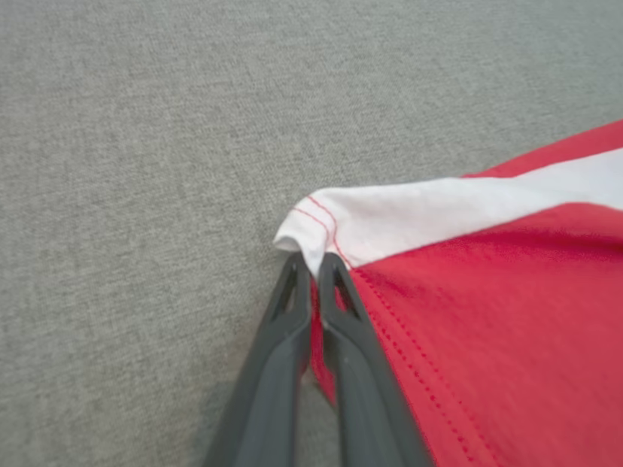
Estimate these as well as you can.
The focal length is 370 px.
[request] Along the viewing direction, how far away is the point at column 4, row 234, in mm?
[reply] The point at column 4, row 234 sits about 102 mm away.
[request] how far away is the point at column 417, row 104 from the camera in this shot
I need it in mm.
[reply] I'd estimate 157 mm.
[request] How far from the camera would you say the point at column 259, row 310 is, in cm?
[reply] I'd say 10 cm.
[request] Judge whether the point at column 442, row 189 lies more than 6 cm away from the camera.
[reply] yes
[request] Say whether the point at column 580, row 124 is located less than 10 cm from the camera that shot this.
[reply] no
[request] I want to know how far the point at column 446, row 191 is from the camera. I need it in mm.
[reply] 117 mm.
